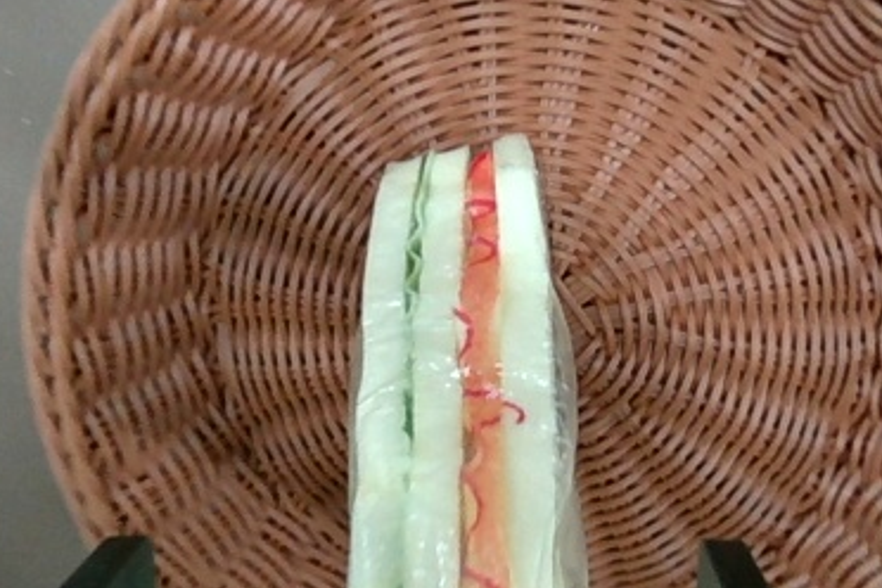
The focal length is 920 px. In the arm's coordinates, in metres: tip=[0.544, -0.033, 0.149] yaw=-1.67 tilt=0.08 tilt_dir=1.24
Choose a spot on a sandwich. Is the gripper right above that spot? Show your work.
Sandwich: pixel (461, 435)
Where the gripper would land: (466, 449)
Offset right in the picture ≈ -0.002 m
Offset up in the picture ≈ 0.003 m
Picture right, in the arm's axes = (cos(yaw), sin(yaw)) = (cos(-1.67), sin(-1.67)) = (-0.099, -0.995)
Picture up, in the arm's axes = (-sin(yaw), cos(yaw)) = (0.995, -0.099)
Move = offset right · picture right + offset up · picture up = -0.002 · (-0.099, -0.995) + 0.003 · (0.995, -0.099) = (0.003, 0.002) m
New position = tip + move = (0.544, -0.033) + (0.003, 0.002) = (0.547, -0.031) m
Distance to move = √(0.003² + 0.002²) = 0.004 m
Lined up (within 0.02 m)? 0.004 < 0.02, so yes
